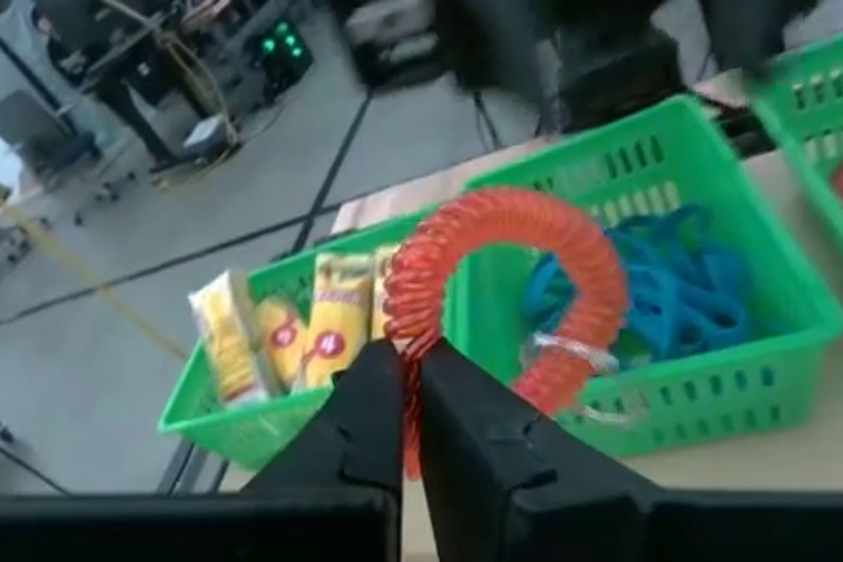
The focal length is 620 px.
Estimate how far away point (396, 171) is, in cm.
280.8
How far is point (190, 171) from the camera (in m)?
4.477
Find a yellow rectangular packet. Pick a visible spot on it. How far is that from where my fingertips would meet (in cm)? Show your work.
Where the fingertips would meet: pixel (406, 359), depth ≈ 11.0 cm
Yellow rectangular packet: pixel (222, 304), depth ≈ 31.8 cm
Ahead = object depth - fingertip depth = 31.8 - 11.0 = 20.8 cm
Right of the fingertips ≈ -7.5 cm
Down from the fingertips ≈ 0.9 cm
Total distance = √(ahead² + right² + down²) = √(20.8² + (-7.5)² + 0.9²) = 22.1 cm
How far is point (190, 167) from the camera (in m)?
4.497
